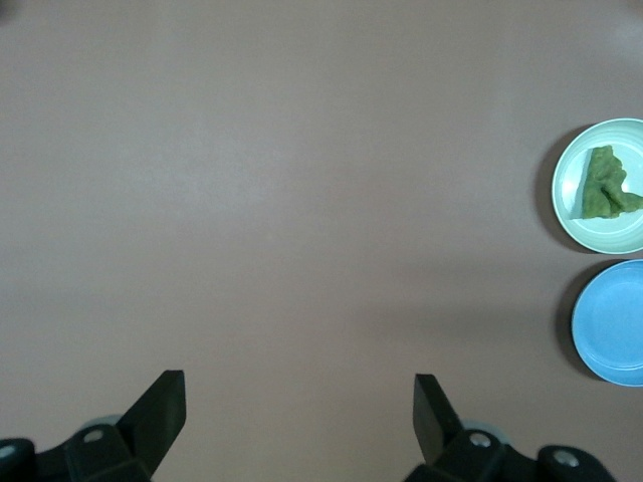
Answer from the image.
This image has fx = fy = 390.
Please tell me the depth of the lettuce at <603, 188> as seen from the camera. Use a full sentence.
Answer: The depth of the lettuce at <603, 188> is 0.582 m.
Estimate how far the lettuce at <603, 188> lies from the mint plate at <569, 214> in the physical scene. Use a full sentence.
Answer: distance from the mint plate at <569, 214> to the lettuce at <603, 188> is roughly 0.061 m
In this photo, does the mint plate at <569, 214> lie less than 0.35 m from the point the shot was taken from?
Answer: Nope.
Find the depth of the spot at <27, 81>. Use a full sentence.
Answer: In camera coordinates, the spot at <27, 81> has a depth of 0.588 m.
